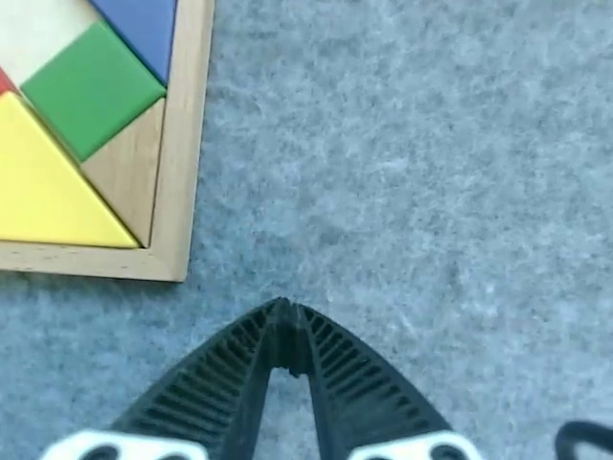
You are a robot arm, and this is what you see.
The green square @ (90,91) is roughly 3.5 cm across.
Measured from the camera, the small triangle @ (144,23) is 14.1 cm away.
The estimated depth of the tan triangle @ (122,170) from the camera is 13.5 cm.
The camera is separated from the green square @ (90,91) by 13.8 cm.
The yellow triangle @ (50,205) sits 13.4 cm from the camera.
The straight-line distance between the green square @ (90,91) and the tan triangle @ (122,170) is 2.8 cm.
